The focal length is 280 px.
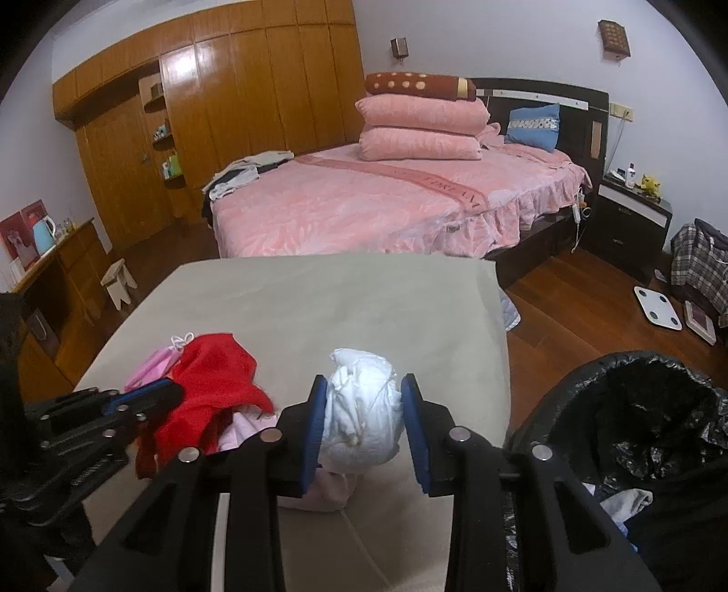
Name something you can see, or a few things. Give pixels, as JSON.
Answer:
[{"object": "black bag", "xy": [637, 410]}]

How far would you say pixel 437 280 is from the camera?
1.121 feet

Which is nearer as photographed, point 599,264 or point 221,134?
point 599,264

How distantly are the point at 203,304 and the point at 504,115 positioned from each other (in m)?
2.281

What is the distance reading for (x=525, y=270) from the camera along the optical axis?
3.611 feet

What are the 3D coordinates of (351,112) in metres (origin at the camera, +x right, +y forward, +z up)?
(-0.167, 2.855, 2.481)

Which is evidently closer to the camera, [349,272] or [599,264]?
[349,272]

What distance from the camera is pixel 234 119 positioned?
222.1 cm

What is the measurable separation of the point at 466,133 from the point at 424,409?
139.0 centimetres

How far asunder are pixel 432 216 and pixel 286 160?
1.434 meters

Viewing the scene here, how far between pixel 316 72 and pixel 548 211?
3.005 metres

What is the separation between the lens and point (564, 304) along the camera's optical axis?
38.63 inches

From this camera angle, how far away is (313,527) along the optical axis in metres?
0.145

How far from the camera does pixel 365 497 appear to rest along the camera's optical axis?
160 mm

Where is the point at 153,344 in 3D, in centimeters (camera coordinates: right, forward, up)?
(-29.8, 31.2, -4.8)

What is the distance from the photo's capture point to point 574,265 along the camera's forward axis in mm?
1174

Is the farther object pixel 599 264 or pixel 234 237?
pixel 599 264

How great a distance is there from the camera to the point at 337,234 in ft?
2.033
